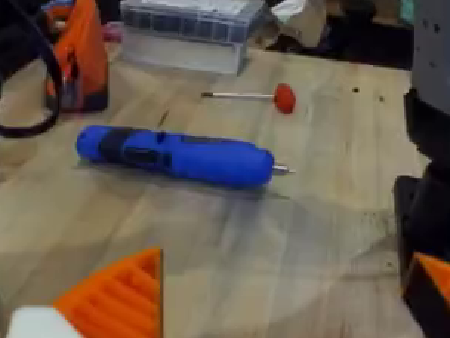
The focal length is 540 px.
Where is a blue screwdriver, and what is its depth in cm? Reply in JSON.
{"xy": [227, 162], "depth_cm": 52.9}
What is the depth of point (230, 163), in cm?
52.9
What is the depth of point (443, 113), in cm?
39.2
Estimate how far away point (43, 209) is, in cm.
50.8
